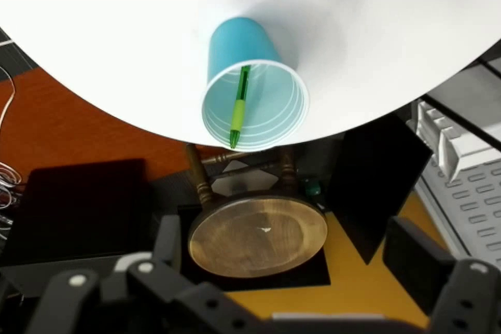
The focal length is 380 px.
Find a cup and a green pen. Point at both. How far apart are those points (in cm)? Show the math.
Cup: pixel (238, 42), depth ≈ 33.2 cm
Green pen: pixel (239, 106), depth ≈ 36.0 cm
Difference across the image ≈ 5.0 cm
Depth difference = 36.0 − 33.2 = 2.8 cm
Distance = √(difference across the image² + depth difference²) = √(5.0² + 2.8²) = 5.7 cm
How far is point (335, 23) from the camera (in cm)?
40.1
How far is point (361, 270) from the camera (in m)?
1.382
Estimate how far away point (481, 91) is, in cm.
124.1
